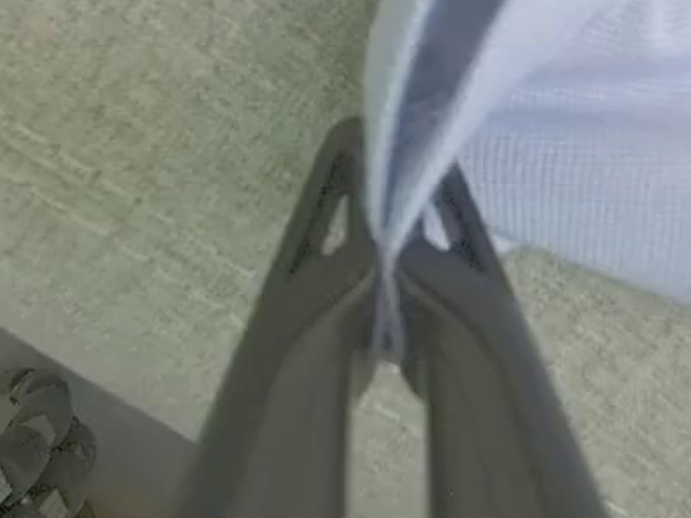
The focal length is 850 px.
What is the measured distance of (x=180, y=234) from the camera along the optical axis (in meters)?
0.116

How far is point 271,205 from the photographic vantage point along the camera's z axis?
0.114 meters

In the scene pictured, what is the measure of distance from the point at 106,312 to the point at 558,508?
80 millimetres

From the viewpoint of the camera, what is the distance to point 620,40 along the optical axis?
10.8cm

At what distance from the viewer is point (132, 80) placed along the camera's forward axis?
0.344ft

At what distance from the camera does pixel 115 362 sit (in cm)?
13.2

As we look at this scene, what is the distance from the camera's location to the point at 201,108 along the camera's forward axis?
0.107m

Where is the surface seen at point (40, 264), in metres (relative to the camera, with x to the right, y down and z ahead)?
(-0.043, 0.000, 0.121)

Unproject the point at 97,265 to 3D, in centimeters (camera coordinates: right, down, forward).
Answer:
(-3.5, 0.1, 12.1)

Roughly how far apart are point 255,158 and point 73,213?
26 mm

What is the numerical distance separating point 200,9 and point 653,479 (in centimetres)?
10.2

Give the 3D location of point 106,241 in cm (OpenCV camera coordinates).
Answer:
(-3.3, -0.3, 11.8)

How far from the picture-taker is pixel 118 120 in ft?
0.352

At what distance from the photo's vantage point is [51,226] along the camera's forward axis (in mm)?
117

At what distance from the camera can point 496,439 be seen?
0.070 m
